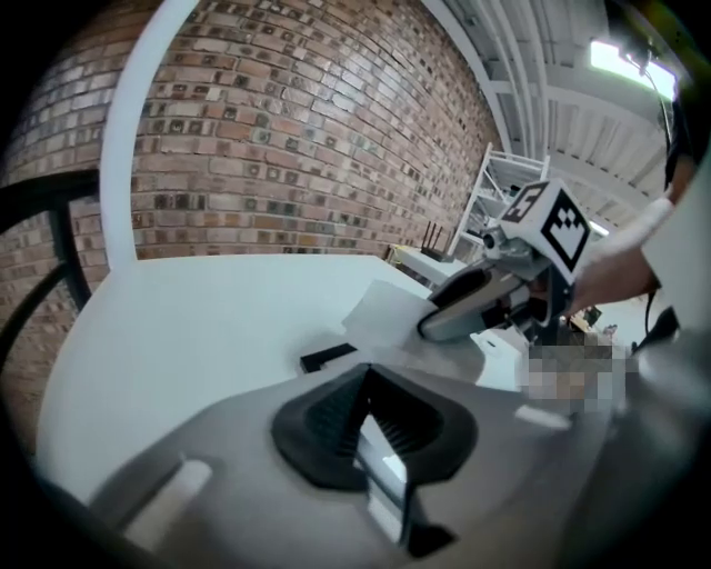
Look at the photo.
> Estimate depth: the surface at (x=211, y=270).
A: 6.3 in
B: 10.6 in
B: 10.6 in
> Say which is nearer to the lens: the surface at (x=233, y=317) or the surface at (x=282, y=160).
A: the surface at (x=233, y=317)
B: the surface at (x=282, y=160)
A: the surface at (x=233, y=317)
> distance camera the surface at (x=389, y=270)
A: 14.6 in
B: 22.2 in
B: 22.2 in
> What's the front-to-back distance from the surface at (x=413, y=373) to the surface at (x=450, y=283), relative to the camera?
A: 1.1 in
B: 3.8 in
C: 2.1 in
B: 3.8 in
> What is the direct line distance between the surface at (x=233, y=317) and the surface at (x=211, y=270)?
A: 10.4 in
B: 6.0 in
B: 6.0 in
> Using depth, how far is the surface at (x=466, y=353) from the surface at (x=450, y=283)?
A: 3.3 in
B: 4.8 in
A: 3.3 in
> How far away does the surface at (x=466, y=353) sit from the point where this was shot?
A: 11.6 in
B: 5.8 in
C: 2.9 in
D: 22.9 in
B: 5.8 in
